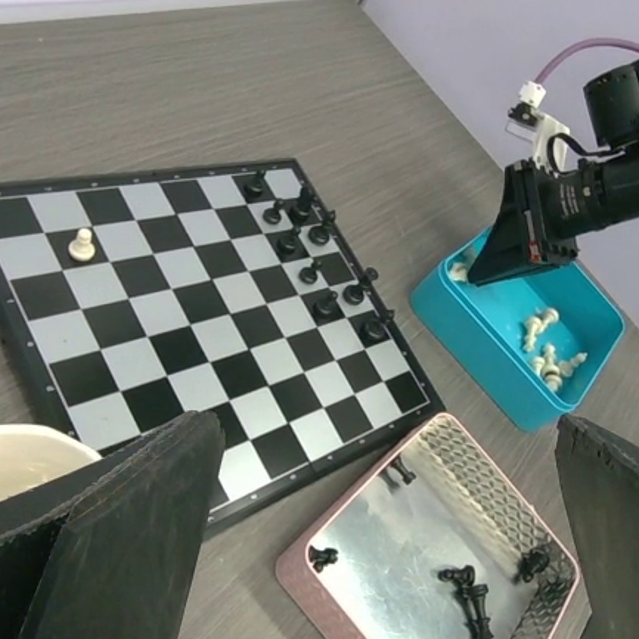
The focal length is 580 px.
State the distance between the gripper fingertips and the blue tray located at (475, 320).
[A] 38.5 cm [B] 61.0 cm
A
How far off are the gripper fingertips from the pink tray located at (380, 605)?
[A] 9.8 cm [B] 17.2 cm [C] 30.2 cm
C
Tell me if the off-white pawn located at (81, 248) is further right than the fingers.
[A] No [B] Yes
A
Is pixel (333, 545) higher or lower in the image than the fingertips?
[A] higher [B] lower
B
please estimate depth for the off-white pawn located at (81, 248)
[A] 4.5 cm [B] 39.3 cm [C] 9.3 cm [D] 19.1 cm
B
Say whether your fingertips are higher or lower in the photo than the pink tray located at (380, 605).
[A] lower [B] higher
B
